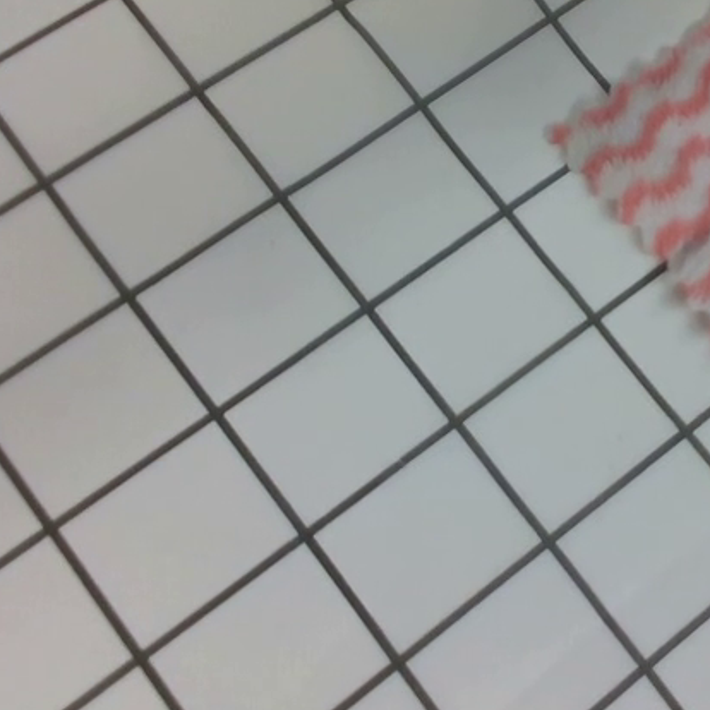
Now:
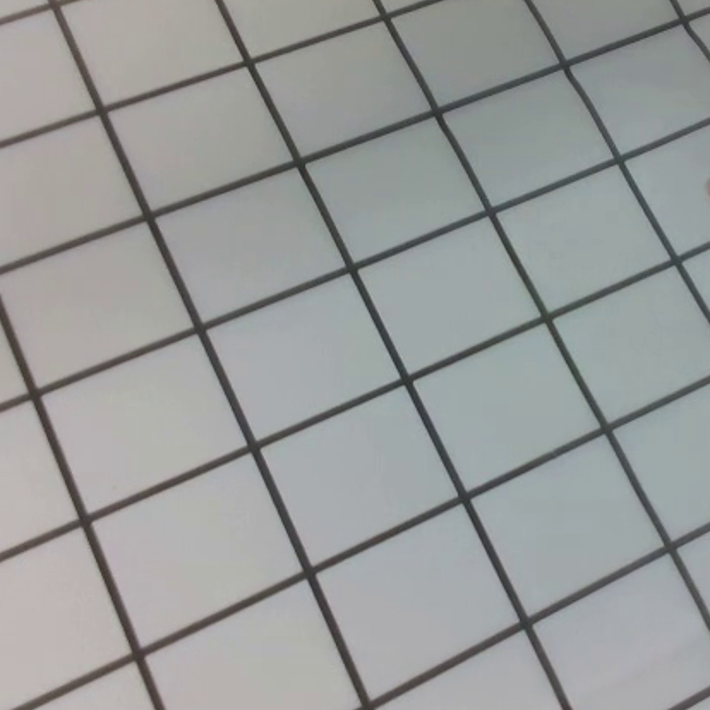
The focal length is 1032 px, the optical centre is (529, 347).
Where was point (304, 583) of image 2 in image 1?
[139, 671]
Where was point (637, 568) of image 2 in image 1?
[515, 573]
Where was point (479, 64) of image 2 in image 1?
[243, 26]
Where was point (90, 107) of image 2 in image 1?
out of view
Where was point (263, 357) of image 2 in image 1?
[47, 421]
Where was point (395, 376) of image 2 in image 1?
[205, 412]
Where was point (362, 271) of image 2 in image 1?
[147, 297]
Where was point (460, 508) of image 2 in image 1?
[305, 548]
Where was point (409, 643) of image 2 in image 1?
out of view
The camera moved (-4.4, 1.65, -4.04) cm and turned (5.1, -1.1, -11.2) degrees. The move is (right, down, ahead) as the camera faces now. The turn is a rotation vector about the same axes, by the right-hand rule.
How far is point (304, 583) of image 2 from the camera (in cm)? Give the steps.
Match in image 1: (139, 671)
Lens distortion: small
Corrected for the turn = (139, 671) rotated by (-5.1, 1.1, 11.2) degrees = (85, 688)
Parallax in x = 85 - 304 = -219 px
Pixels from centre = 85 - 529 = -444 px
Depth = (focal length * move right - pixels from centre * move ahead) / parallax = (1032 * (-4.4) - (-444) * (-4.04)) / (-219) = (-4540.8 - 1793.76) / (-219) = -6334.56 / (-219) = 28.9 cm
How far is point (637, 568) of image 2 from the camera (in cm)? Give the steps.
Match in image 1: (515, 573)
Lens distortion: small
Corrected for the turn = (515, 573) rotated by (-5.1, 1.1, 11.2) degrees = (481, 665)
Parallax in x = 481 - 637 = -156 px
Pixels from centre = 481 - 529 = -48 px
Depth = (focal length * move right - pixels from centre * move ahead) / parallax = (1032 * (-4.4) - (-48) * (-4.04)) / (-156) = (-4540.8 - 193.92) / (-156) = -4734.72 / (-156) = 30.4 cm
